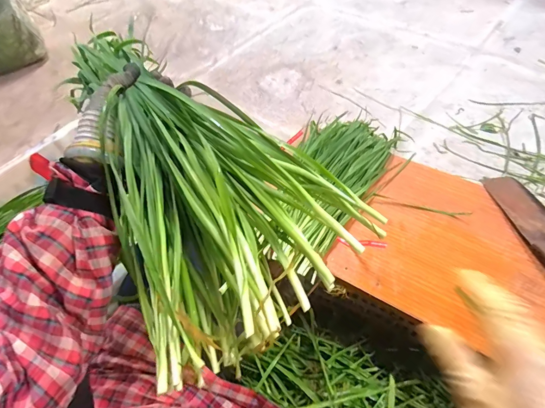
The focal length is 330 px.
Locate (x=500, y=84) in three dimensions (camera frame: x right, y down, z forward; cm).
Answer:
(101.4, -53.0, 149.1)

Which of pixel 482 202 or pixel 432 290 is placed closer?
pixel 432 290

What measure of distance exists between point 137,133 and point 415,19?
2036 millimetres

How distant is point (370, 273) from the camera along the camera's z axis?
64.0cm

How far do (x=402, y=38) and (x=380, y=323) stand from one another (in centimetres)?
160.1

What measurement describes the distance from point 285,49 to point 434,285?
4.787 ft

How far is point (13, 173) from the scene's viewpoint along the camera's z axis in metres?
0.799

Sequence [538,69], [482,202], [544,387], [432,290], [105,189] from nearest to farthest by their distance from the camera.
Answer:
1. [544,387]
2. [105,189]
3. [432,290]
4. [482,202]
5. [538,69]

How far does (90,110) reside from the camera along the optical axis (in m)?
0.362

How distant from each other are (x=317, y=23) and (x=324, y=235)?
5.446 feet

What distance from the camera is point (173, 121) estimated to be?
1.185 feet

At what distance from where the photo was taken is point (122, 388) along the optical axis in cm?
39.9

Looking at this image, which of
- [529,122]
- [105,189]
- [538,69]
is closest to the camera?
[105,189]

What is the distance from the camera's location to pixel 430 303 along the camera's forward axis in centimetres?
59.1

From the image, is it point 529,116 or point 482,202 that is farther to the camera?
point 529,116

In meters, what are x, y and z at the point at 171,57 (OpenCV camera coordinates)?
(-0.566, -0.820, 1.865)

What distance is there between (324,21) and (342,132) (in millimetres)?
1389

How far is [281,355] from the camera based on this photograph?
2.356 feet

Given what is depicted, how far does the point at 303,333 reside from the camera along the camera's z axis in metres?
0.743

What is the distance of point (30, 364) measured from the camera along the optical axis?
0.272 meters

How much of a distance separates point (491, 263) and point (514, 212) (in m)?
0.133

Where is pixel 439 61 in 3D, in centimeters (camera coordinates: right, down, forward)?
(81.1, -69.3, 162.4)

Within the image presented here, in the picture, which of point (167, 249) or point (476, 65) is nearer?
point (167, 249)
